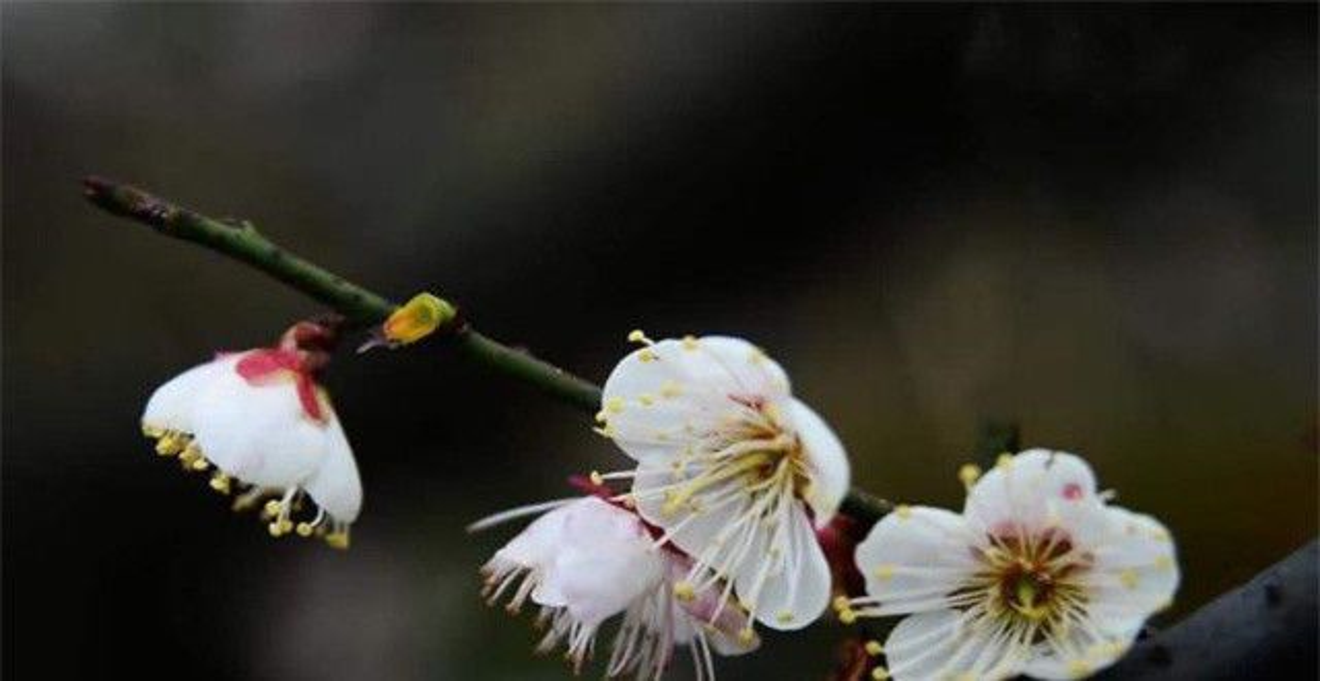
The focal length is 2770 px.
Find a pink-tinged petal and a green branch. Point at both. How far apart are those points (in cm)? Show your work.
Pink-tinged petal: at (1036, 496), depth ≈ 20.5 cm
Green branch: at (361, 302), depth ≈ 21.2 cm
Difference in the image plane ≈ 5.3 cm
Depth difference = 21.2 - 20.5 = 0.7 cm
Straight-line distance = sqrt(difference in the image plane^2 + depth difference^2) = sqrt(5.3^2 + 0.7^2) = 5.3 cm
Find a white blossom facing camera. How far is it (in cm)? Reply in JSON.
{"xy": [729, 471], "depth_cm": 22.0}
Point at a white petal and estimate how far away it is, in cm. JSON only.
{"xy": [683, 391], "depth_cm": 21.7}
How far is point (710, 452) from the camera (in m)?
0.221
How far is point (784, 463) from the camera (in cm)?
21.7
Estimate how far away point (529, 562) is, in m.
0.220
